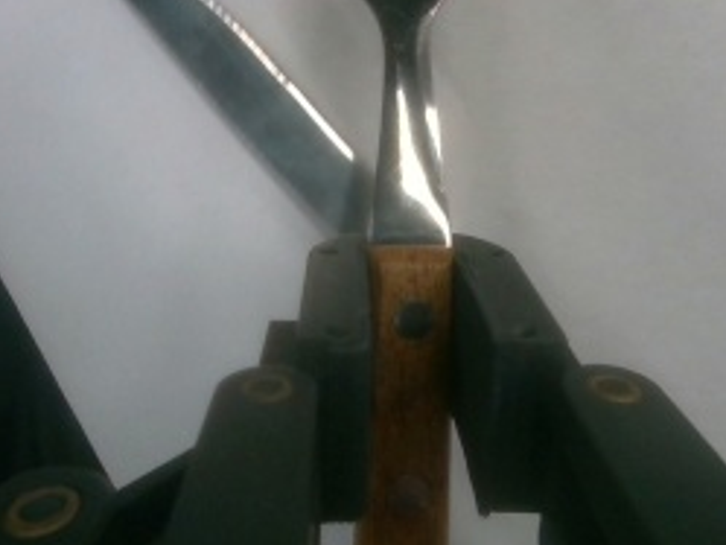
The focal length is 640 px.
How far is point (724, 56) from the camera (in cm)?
14.3
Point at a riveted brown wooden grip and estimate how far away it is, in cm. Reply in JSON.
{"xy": [409, 374], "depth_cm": 9.0}
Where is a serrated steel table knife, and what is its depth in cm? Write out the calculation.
Location: (228, 88)
Edge pixels: (207, 92), (260, 46)
Size in pixels = sqrt((260 - 207)^2 + (92 - 46)^2) = 70 px
Real size ≈ 1.5 cm
Distance from the camera = focal length * real size / size in pixels = 640 * 1.5 / 70 = 13.7 cm
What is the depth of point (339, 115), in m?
0.14
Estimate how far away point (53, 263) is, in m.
0.13
